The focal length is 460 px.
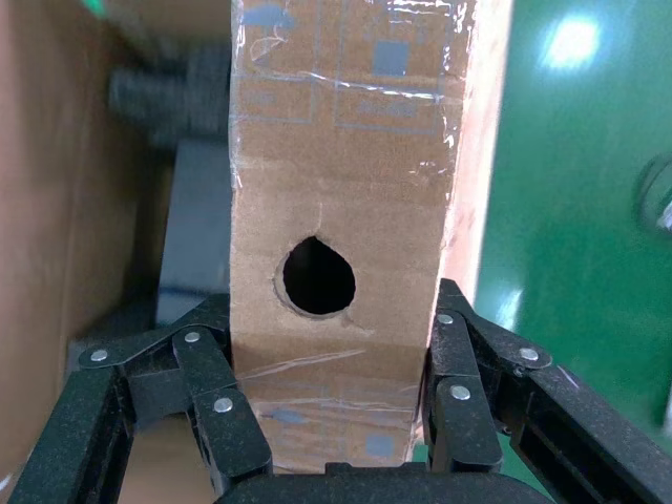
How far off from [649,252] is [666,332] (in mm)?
95

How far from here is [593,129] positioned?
1.565 feet

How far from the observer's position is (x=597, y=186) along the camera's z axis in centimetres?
48.5

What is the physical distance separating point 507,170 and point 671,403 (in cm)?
33.2

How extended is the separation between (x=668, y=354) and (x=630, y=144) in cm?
23.9

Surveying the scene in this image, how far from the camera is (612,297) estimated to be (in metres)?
0.504

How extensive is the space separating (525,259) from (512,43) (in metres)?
0.219

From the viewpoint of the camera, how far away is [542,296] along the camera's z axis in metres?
0.498

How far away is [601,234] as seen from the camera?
19.41 inches

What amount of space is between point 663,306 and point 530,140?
0.785 feet

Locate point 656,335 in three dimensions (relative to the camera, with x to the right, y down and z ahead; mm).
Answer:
(356, 93, 514)

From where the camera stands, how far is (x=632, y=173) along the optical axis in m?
0.486

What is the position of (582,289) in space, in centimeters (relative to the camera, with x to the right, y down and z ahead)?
(26.6, 4.0, 50.0)

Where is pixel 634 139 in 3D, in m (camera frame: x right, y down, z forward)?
(0.309, -0.117, 0.481)

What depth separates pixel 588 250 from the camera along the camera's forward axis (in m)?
0.494

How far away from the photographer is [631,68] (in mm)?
472

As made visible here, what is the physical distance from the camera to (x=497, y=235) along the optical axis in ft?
1.589

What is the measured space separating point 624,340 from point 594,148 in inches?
8.44
